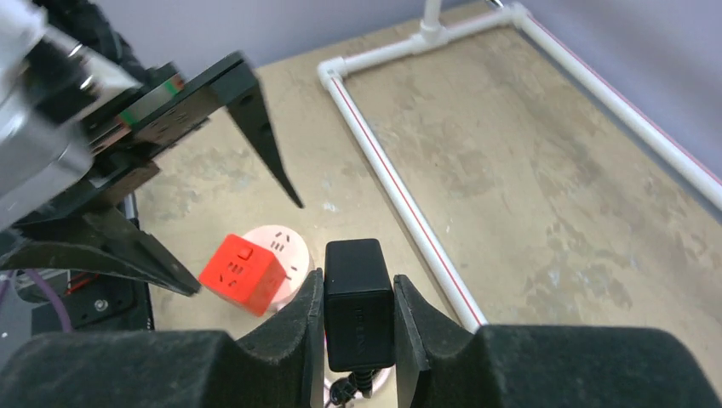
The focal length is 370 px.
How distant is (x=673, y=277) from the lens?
0.441 metres

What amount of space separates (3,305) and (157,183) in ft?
0.740

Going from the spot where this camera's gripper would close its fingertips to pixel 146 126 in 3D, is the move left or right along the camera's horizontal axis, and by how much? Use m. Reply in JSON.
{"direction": "left", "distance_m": 0.098}

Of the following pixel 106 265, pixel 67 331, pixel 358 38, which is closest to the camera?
pixel 106 265

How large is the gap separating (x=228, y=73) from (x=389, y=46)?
0.520 metres

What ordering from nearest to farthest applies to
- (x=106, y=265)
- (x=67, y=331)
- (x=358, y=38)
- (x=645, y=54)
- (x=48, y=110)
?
1. (x=48, y=110)
2. (x=106, y=265)
3. (x=67, y=331)
4. (x=645, y=54)
5. (x=358, y=38)

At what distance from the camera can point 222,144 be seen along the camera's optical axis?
570 mm

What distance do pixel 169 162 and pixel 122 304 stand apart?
0.219 m

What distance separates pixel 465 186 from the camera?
0.516 m

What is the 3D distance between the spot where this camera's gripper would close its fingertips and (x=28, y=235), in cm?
14.7

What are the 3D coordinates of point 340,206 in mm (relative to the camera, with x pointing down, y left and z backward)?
(-3, 38, -506)

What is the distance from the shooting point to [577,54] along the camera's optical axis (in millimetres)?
631

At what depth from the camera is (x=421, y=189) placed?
51.5cm

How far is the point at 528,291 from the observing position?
440 mm

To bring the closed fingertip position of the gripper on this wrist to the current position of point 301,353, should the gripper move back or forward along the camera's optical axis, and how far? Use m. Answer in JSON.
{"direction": "back", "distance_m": 0.080}

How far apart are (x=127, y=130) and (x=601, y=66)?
2.245 feet

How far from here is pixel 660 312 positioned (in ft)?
1.384

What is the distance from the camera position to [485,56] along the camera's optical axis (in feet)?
2.128

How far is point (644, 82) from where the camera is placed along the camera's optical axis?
54.1 centimetres

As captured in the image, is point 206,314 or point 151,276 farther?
point 206,314

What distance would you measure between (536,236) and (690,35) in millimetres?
328

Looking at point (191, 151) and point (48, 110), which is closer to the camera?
point (48, 110)

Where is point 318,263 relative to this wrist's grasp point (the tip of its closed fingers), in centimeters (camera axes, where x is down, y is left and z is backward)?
(4.2, 6.1, -32.0)

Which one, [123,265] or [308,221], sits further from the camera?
[308,221]

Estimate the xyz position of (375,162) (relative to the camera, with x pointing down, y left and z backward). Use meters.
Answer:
(-0.065, -0.010, -0.514)

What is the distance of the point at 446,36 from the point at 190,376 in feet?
2.332

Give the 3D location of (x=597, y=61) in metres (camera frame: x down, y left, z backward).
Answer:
(-0.244, -0.377, -0.602)
